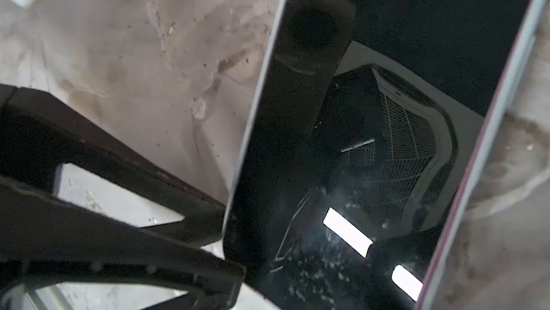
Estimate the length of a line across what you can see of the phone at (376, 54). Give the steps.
Real size ≈ 7.7 cm
Edge pixels: (276, 18), (510, 103)
Apparent size = sqrt((510 - 276)^2 + (103 - 18)^2) = 249 px
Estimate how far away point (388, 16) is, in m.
0.116
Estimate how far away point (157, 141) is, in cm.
17.7
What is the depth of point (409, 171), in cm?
11.5
